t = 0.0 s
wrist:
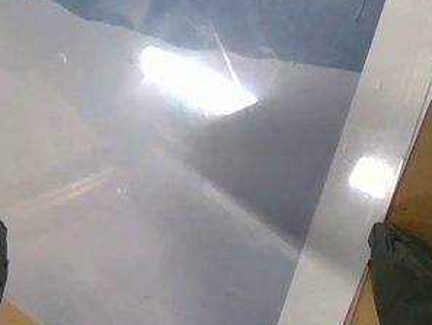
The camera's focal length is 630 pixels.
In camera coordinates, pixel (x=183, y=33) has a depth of 165 mm.
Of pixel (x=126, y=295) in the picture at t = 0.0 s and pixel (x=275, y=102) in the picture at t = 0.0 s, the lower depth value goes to pixel (x=275, y=102) in the picture at t = 0.0 s.
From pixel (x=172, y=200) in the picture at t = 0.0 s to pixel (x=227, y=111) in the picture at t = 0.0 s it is 34 mm.
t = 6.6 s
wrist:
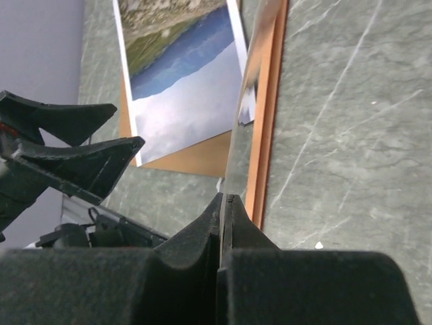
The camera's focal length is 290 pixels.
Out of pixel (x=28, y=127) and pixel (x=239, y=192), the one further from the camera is pixel (x=239, y=192).
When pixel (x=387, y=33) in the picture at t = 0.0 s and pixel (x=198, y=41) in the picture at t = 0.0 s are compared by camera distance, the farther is pixel (x=198, y=41) in the picture at t = 0.0 s.
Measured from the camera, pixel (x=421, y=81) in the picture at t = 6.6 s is 282 mm away.
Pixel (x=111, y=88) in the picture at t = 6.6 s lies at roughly 672 mm from the camera.
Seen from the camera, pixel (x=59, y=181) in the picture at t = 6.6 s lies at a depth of 293 mm.
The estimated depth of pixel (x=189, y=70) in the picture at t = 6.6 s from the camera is 500 mm.
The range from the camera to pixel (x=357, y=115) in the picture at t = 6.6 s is 325 mm.
